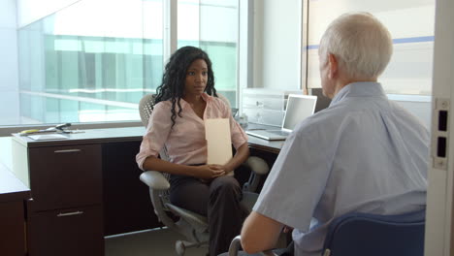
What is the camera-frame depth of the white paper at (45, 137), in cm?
274.5
